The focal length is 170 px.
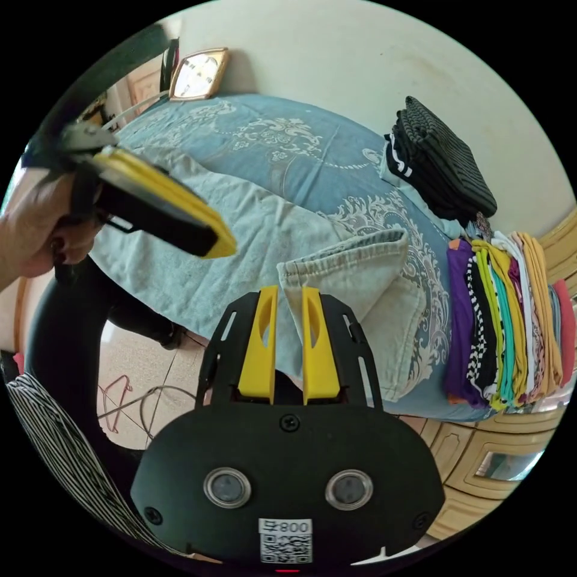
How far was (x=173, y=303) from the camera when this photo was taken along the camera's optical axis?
0.709ft

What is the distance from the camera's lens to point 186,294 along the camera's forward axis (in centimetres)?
22.1

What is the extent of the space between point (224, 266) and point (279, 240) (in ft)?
0.302

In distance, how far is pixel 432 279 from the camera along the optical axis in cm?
33.7

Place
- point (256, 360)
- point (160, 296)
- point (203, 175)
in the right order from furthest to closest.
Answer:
point (203, 175)
point (160, 296)
point (256, 360)

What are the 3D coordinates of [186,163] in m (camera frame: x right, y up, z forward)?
(-0.238, 0.295, 0.271)

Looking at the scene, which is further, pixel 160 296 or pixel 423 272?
pixel 423 272

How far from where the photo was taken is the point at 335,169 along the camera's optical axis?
1.232ft

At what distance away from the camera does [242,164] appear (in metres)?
0.326

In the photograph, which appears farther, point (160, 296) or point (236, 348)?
point (160, 296)

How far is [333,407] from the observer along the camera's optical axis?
4.9cm

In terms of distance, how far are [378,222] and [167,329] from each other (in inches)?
31.48

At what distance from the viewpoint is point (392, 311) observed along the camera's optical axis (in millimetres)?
273

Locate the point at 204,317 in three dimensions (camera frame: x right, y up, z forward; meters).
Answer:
(-0.123, -0.032, 0.220)

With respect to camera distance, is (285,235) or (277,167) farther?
(277,167)

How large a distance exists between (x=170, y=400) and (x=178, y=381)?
126mm

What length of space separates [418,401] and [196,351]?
0.866 metres

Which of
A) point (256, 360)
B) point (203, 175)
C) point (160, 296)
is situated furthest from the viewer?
point (203, 175)

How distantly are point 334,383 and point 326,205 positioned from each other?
0.350m

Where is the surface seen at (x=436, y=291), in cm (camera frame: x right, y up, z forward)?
(35.7, 0.9, 33.1)

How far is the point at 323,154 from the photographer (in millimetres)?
393

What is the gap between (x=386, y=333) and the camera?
26.1 cm

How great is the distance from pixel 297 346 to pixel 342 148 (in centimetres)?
61.6
